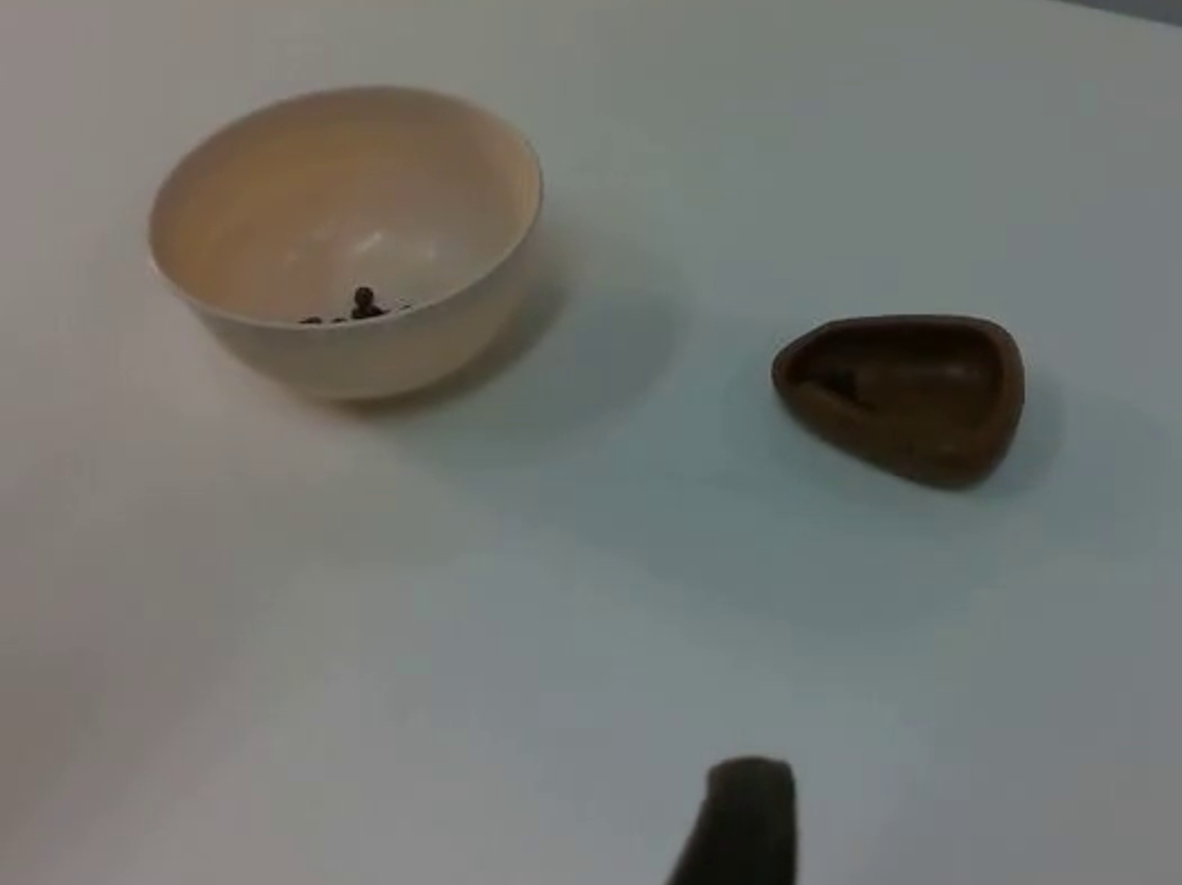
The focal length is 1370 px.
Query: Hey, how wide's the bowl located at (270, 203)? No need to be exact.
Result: about 14 cm
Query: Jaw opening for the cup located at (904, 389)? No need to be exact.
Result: about 9 cm
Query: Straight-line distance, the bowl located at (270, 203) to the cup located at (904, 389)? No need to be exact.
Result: about 27 cm
